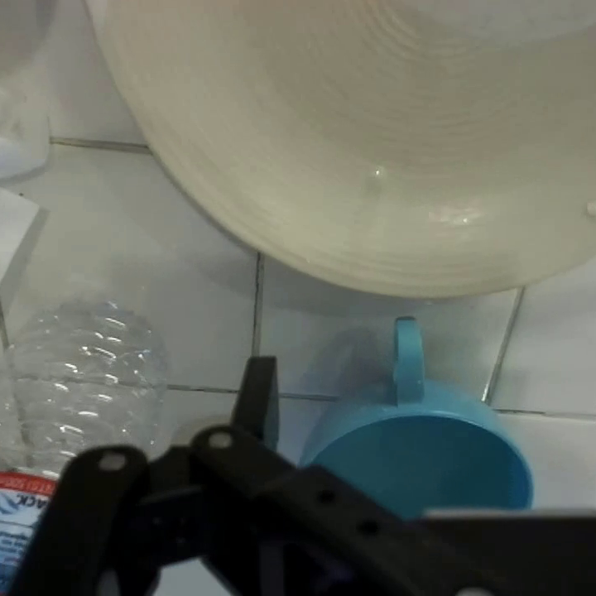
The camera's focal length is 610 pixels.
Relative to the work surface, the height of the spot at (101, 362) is 1.5 inches.
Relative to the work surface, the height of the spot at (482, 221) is 0.7 inches.
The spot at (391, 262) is 1.0 inches above the work surface.
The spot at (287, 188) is 0.7 inches above the work surface.
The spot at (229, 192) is 1.0 inches above the work surface.
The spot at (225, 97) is 0.6 inches above the work surface.
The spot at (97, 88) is 0.0 inches above the work surface.
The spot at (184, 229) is 0.0 inches above the work surface.
